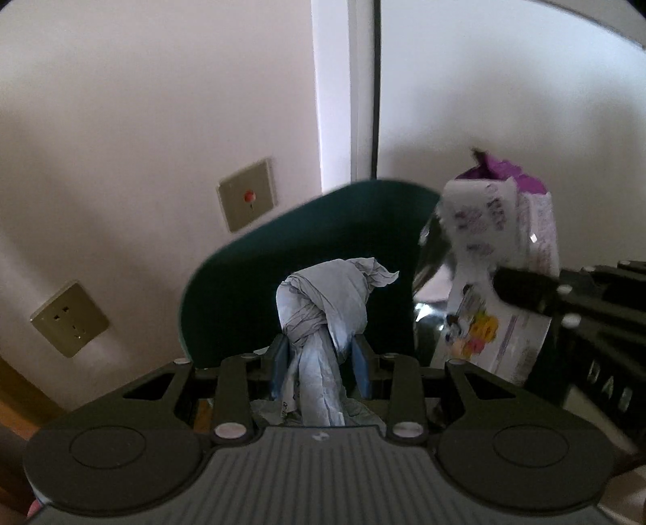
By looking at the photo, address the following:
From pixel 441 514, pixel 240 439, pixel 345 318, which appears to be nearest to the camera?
pixel 441 514

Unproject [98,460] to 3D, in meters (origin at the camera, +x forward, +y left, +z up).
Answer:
(0.040, 0.047, -0.040)

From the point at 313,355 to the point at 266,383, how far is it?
0.034 meters

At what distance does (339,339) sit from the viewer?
0.126 meters

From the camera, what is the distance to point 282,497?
0.042 m

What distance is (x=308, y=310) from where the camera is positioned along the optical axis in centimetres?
13.1

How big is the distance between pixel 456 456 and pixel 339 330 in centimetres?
8.1

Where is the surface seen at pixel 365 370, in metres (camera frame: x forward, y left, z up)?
(0.101, -0.015, -0.036)

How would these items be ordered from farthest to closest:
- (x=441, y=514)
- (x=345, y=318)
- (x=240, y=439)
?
(x=345, y=318) > (x=240, y=439) > (x=441, y=514)

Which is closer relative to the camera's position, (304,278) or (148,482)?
(148,482)

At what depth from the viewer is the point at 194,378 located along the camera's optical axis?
0.086 m

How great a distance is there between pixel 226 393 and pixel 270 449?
0.082 ft

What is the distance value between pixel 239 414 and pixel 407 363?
0.182 feet

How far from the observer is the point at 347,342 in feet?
0.415

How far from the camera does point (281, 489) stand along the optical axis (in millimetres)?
44

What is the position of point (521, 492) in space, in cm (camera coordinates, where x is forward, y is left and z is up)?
(3.4, -3.6, -4.1)

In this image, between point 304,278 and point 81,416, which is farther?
point 304,278

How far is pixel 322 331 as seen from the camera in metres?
0.130

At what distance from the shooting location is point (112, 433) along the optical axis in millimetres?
50

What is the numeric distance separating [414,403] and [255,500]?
0.149 feet

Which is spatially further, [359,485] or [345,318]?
[345,318]

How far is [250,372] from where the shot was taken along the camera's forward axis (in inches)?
3.74
